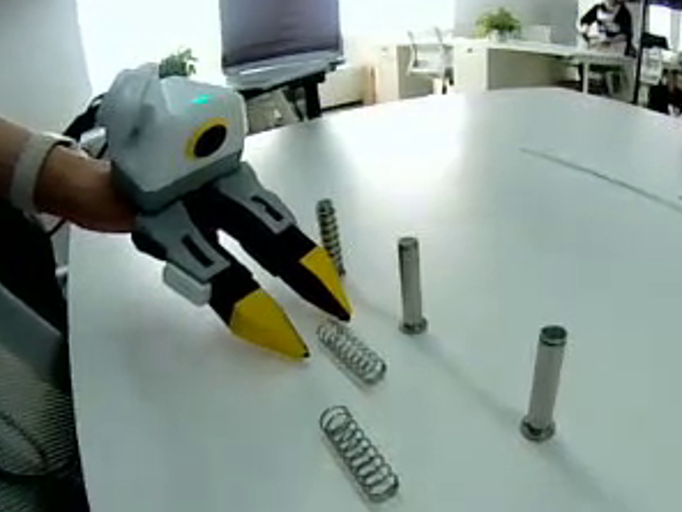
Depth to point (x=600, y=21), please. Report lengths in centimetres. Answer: Maybe 358.8 cm.
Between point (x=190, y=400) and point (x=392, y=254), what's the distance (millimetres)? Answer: Just about 193 mm.
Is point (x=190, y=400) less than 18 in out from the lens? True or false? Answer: true
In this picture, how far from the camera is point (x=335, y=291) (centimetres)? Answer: Point (x=335, y=291) sits about 30.1 cm away.
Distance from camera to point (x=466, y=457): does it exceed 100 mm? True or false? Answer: true
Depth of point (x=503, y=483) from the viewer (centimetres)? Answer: Point (x=503, y=483) sits about 18.5 cm away.
